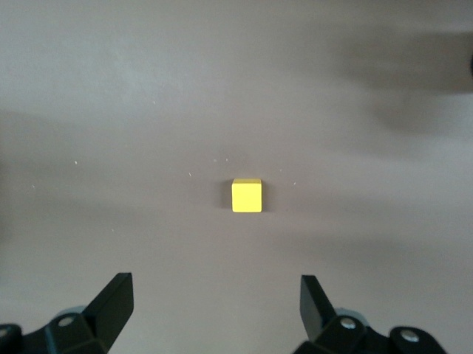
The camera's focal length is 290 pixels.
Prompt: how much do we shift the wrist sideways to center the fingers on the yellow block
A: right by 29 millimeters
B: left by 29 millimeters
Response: A: right by 29 millimeters

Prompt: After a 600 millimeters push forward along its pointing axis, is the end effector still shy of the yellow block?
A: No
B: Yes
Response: A: No

